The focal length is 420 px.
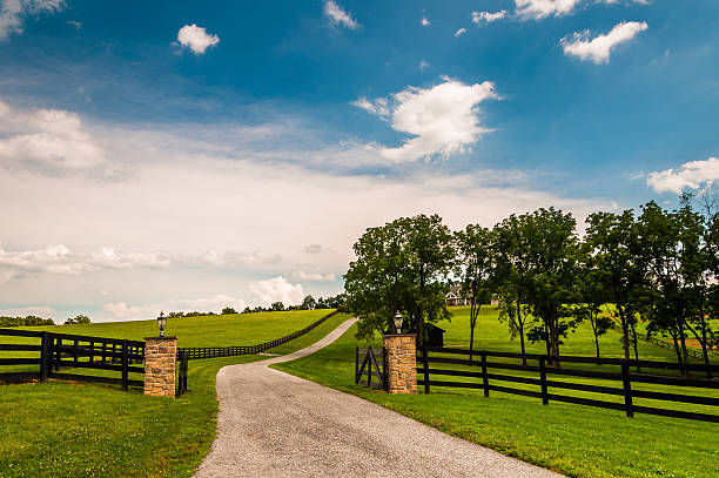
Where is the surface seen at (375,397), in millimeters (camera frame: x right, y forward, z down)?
(544, 14430, 5444)

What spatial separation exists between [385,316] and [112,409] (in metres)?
31.7

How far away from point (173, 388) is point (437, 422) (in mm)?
9513

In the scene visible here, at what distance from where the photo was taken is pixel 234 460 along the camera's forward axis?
7773 mm

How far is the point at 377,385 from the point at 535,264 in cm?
2995

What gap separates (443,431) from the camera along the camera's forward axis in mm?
9727

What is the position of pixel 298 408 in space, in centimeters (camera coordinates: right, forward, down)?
(-187, 1296, 522)

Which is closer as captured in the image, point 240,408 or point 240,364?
point 240,408

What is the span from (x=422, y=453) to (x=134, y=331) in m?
85.1

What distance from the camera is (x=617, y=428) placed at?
10.1 m

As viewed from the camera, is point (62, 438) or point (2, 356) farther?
point (2, 356)

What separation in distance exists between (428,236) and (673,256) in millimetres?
21699

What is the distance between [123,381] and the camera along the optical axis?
15.0 m

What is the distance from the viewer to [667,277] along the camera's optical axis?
36.7m

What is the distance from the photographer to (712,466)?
7.46 m

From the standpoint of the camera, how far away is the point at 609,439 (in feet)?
29.3

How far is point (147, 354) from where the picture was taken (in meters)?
14.6

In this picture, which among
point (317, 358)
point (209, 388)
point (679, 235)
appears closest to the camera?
point (209, 388)

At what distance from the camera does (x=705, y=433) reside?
404 inches

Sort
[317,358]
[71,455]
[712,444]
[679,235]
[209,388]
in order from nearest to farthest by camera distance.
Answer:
[71,455] → [712,444] → [209,388] → [679,235] → [317,358]

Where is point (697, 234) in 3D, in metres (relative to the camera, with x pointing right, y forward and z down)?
(28.77, 35.81, -0.40)

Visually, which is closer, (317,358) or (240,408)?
(240,408)

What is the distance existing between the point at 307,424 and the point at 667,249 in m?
38.4
